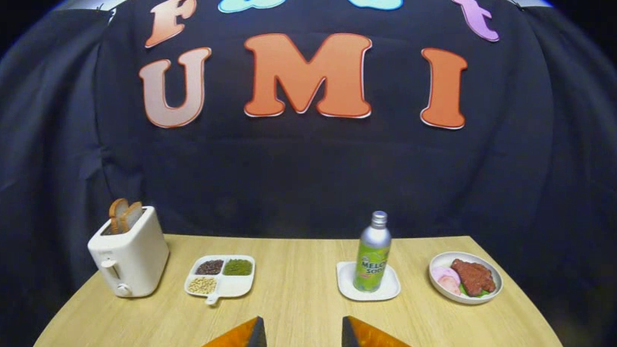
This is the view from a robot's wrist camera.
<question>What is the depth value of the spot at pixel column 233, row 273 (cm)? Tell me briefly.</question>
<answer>The z-distance from the camera to the spot at pixel column 233, row 273 is 52.2 cm.</answer>
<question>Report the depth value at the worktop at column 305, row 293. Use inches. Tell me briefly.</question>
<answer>The estimated depth of the worktop at column 305, row 293 from the camera is 18.6 in.</answer>
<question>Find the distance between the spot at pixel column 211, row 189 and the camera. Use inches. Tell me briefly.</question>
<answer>The camera sees the spot at pixel column 211, row 189 at a depth of 31.8 in.</answer>
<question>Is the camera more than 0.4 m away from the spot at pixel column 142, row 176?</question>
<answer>yes</answer>
